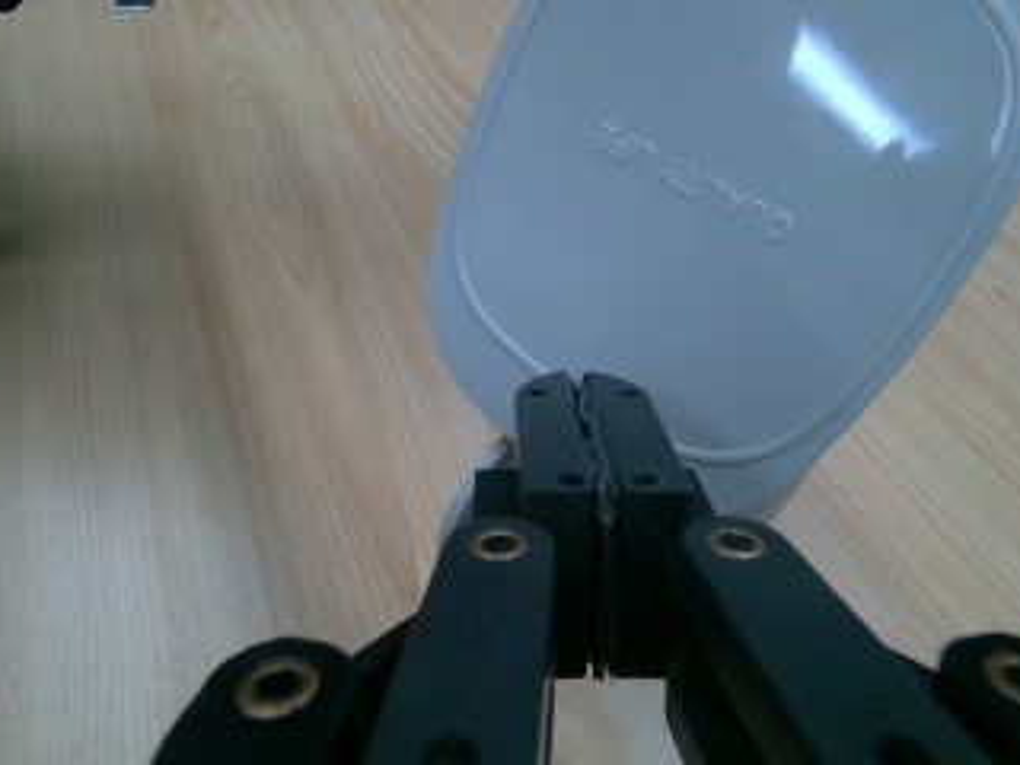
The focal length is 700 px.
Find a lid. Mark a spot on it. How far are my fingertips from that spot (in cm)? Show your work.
Where the fingertips would meet: at (573, 422), depth ≈ 11.2 cm
Lid: at (753, 208), depth ≈ 12.8 cm
Forward = object depth - fingertip depth = 12.8 - 11.2 = 1.6 cm
Right of the fingertips ≈ 3.5 cm
Down from the fingertips ≈ -3.9 cm
Distance = √(forward² + right² + down²) = √(1.6² + 3.5² + (-3.9)²) = 5.5 cm
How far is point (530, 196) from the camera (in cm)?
13.3
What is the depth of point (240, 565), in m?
0.208
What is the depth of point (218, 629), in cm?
19.6
